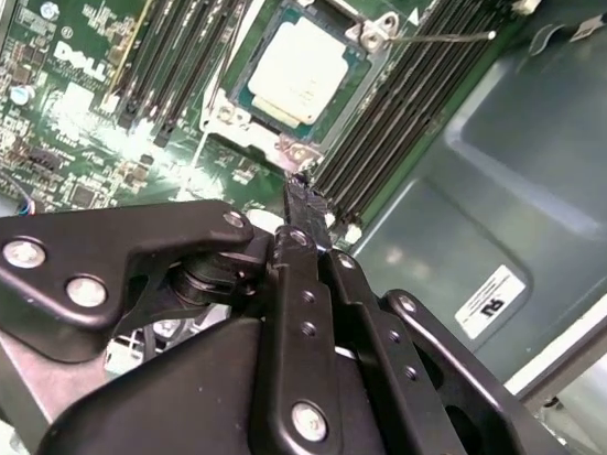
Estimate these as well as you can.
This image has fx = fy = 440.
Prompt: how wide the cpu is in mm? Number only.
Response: 42

